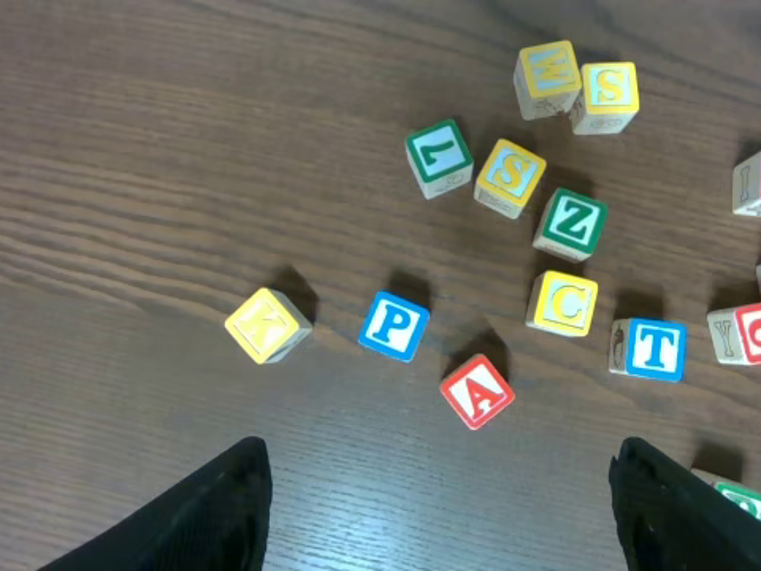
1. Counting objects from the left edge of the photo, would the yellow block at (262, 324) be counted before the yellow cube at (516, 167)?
yes
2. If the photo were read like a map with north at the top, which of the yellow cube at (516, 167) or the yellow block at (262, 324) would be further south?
the yellow block
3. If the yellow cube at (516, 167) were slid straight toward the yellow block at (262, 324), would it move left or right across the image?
left
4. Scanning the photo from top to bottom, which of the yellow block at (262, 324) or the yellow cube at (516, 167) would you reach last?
the yellow block
